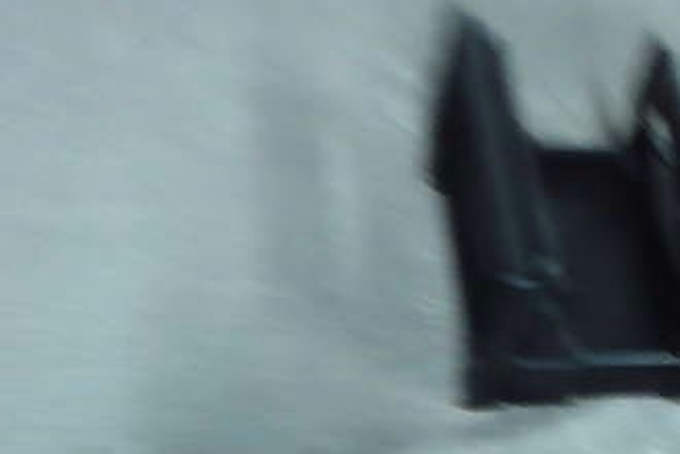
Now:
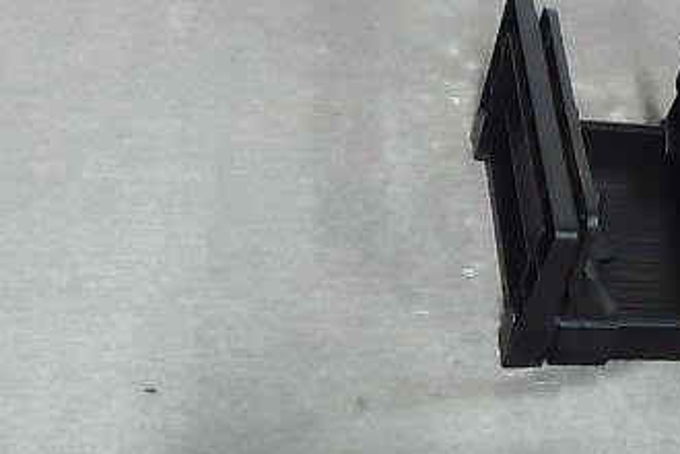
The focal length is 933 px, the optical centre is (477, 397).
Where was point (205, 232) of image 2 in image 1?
[145, 278]
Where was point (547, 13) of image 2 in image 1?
[498, 44]
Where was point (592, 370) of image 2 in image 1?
[557, 411]
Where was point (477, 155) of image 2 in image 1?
[432, 186]
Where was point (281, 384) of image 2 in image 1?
[230, 441]
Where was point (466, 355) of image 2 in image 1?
[427, 399]
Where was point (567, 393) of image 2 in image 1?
[533, 436]
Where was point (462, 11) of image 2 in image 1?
[412, 29]
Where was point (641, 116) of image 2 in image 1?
[600, 138]
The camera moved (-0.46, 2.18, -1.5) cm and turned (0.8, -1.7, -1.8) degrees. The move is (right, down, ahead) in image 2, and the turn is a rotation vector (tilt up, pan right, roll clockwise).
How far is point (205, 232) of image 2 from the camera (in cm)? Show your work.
In image 1: (145, 278)
Lens distortion: small
Corrected for the turn = (145, 278) rotated by (-0.8, 1.7, 1.8) degrees = (180, 283)
Parallax in y = 283 - 232 = 51 px
Pixels from centre = 283 - 397 = -114 px
Depth = (focal length * move down - pixels from centre * move ahead) / parallax = (933 * 2.18 - (-114) * (-1.5)) / 51 = (2033.94 - 171) / 51 = 1862.94 / 51 = 36.5 cm
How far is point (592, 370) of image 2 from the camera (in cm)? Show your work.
In image 1: (557, 411)
Lens distortion: small
Corrected for the turn = (557, 411) rotated by (-0.8, 1.7, 1.8) degrees = (584, 427)
Parallax in y = 427 - 370 = 57 px
Pixels from centre = 427 - 397 = 30 px
Depth = (focal length * move down - pixels from centre * move ahead) / parallax = (933 * 2.18 - 30 * (-1.5)) / 57 = (2033.94 - (-45)) / 57 = 2078.94 / 57 = 36.5 cm
